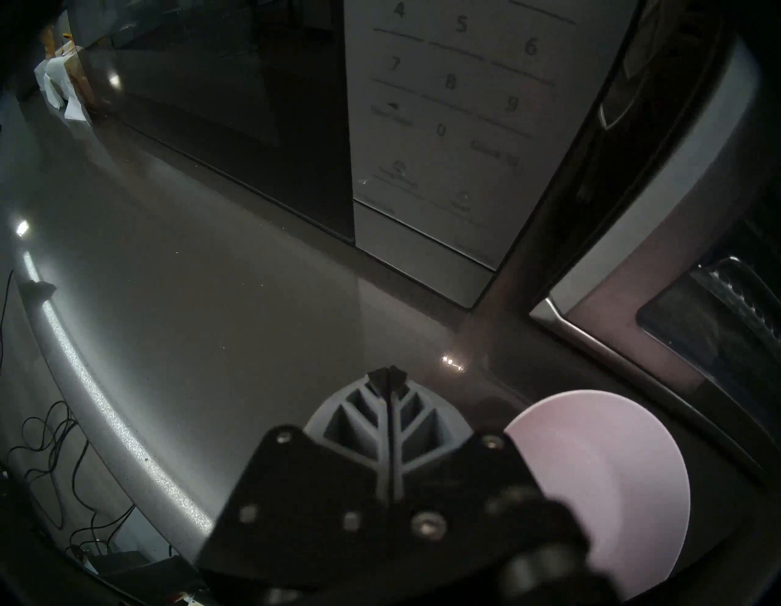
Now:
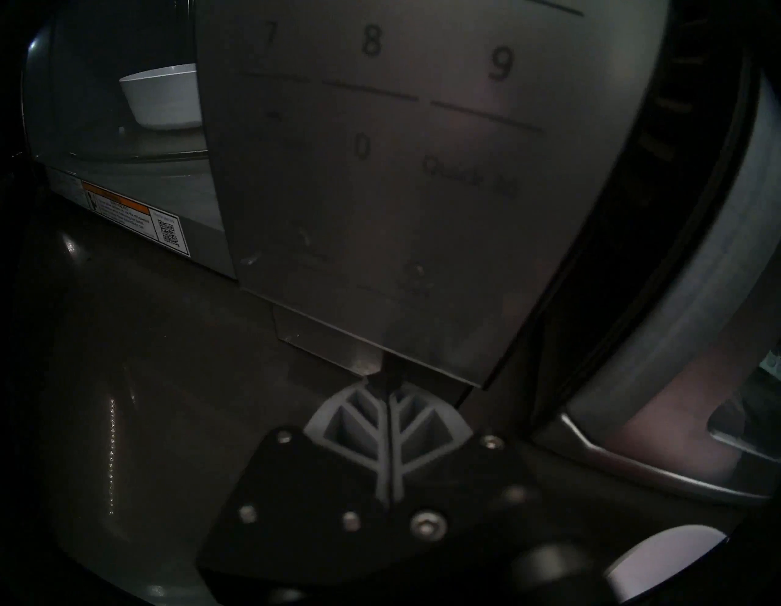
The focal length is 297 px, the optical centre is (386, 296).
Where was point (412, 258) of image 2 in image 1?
[462, 189]
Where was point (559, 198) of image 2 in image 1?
[537, 168]
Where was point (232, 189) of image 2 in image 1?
[360, 139]
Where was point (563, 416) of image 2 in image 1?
[548, 298]
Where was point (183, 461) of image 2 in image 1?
[304, 308]
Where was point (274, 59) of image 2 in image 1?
[396, 76]
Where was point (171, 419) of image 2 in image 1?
[294, 282]
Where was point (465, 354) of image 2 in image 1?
[487, 247]
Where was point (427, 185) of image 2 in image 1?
[473, 153]
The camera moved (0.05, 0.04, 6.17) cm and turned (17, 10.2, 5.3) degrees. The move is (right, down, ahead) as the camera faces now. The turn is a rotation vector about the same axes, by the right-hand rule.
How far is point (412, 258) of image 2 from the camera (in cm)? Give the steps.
Match in image 1: (462, 189)
Lens distortion: small
Without the rotation = (462, 189) rotated by (-17, -10.2, -5.3) degrees = (399, 279)
Shift in y = 279 - 258 = 21 px
Pixels from centre = 279 - 296 = -17 px
Depth = (focal length × move down - pixels from centre × move ahead) / shift = (297 × 0.04 - (-17) × 6.17) / 21 = (11.88 - (-104.89)) / 21 = 116.77 / 21 = 5.6 cm
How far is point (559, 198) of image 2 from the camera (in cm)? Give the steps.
Match in image 1: (537, 168)
Lens distortion: too large to triangulate
Depth by eye ≈ 4.6 cm
